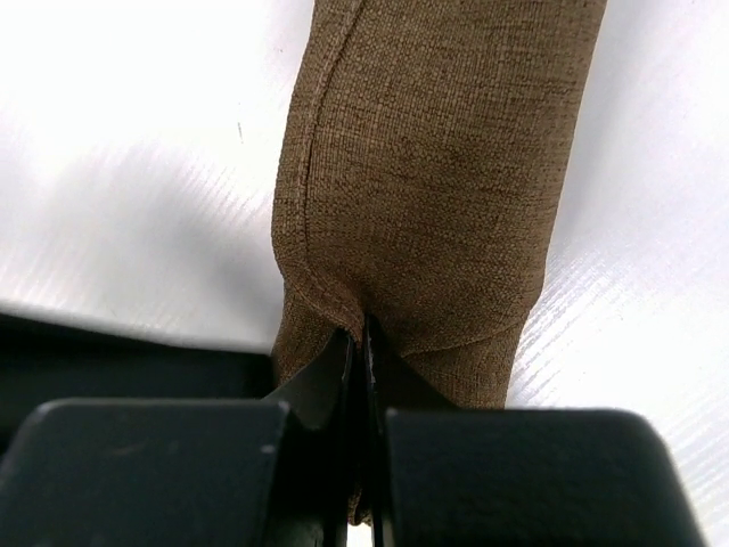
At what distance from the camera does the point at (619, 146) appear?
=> Roughly 129 mm.
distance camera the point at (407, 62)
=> 119 mm.
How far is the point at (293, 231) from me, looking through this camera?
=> Maybe 131 mm.
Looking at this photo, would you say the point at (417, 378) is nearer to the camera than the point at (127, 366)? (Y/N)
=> Y
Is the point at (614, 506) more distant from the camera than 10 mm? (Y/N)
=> Y
